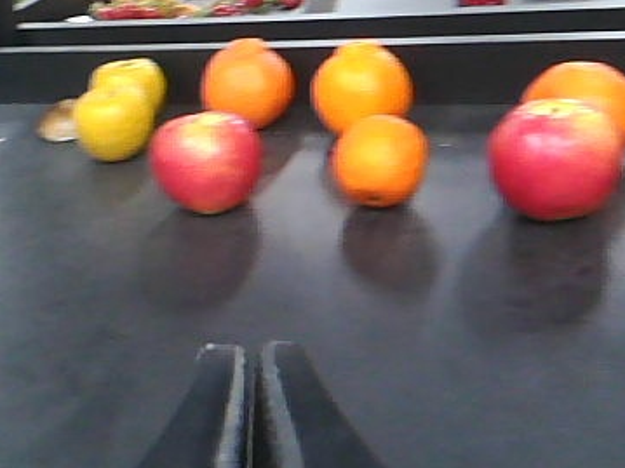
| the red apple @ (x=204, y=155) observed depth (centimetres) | 72.1 |
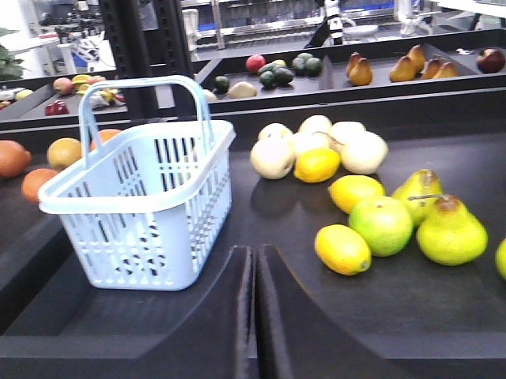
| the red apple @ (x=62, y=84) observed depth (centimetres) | 174.1 |
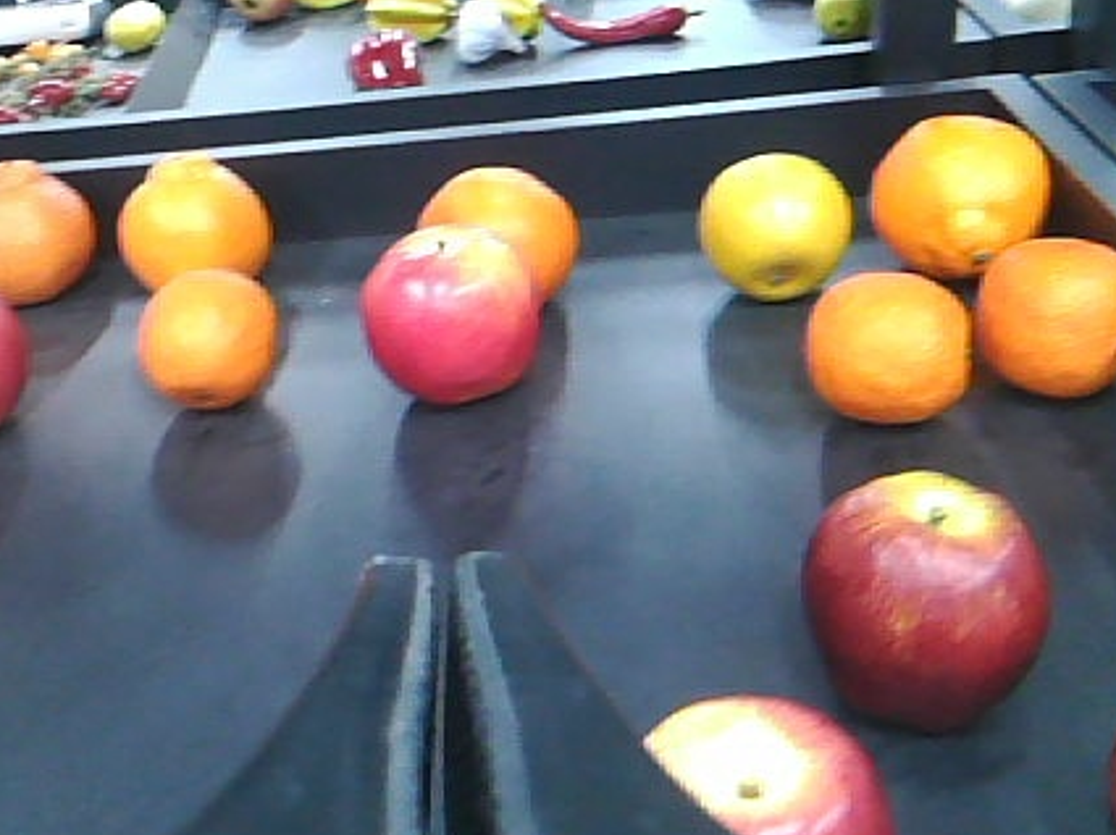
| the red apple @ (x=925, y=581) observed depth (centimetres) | 41.6 |
